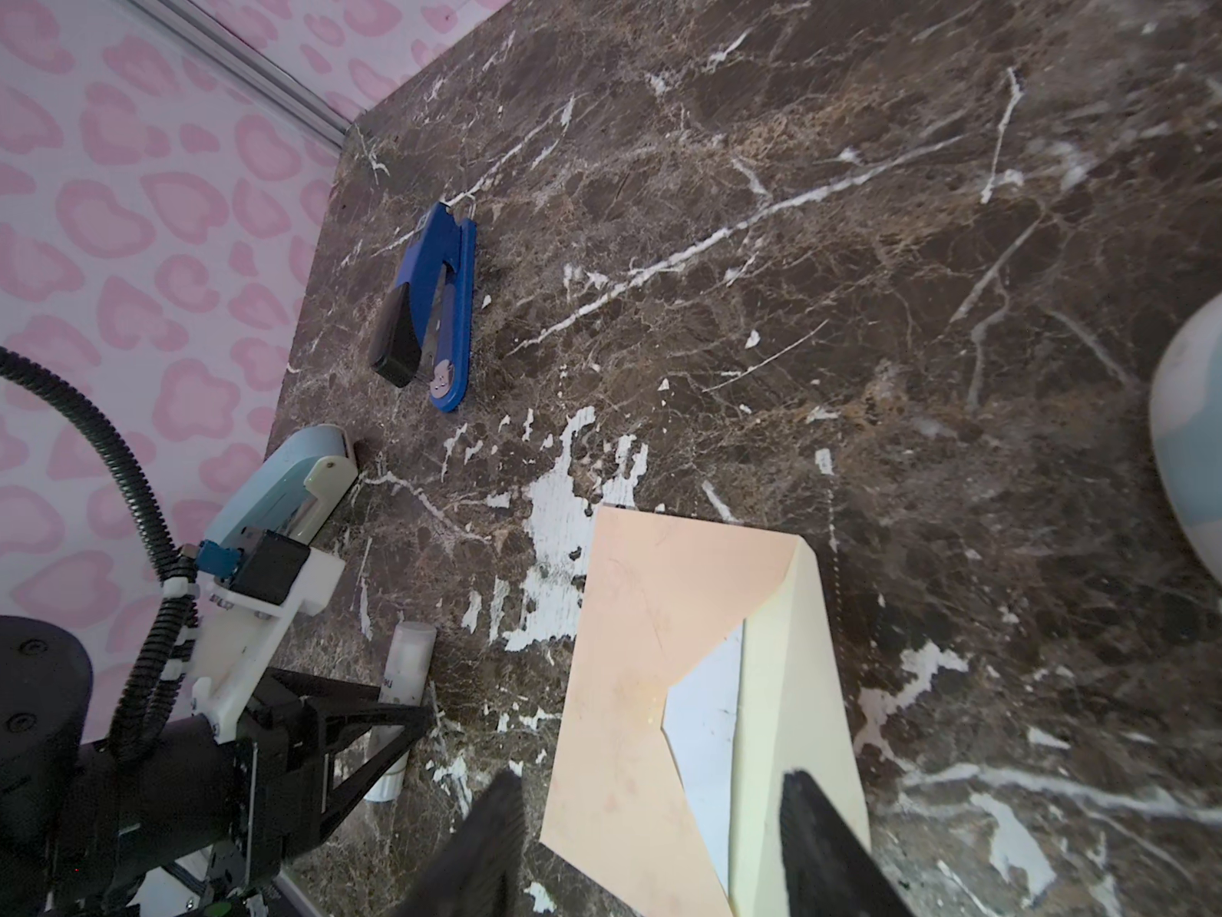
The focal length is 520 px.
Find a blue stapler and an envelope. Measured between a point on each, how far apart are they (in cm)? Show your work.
Blue stapler: at (418, 321), depth ≈ 36.1 cm
Envelope: at (695, 590), depth ≈ 23.8 cm
Offset in the image plane ≈ 23.4 cm
Depth offset = 36.1 − 23.8 = 12.3 cm
Straight-line distance = √(offset in the image plane² + depth offset²) = √(23.4² + 12.3²) = 26.4 cm
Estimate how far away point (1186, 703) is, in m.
0.146
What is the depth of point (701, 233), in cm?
28.3
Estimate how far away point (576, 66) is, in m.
0.387
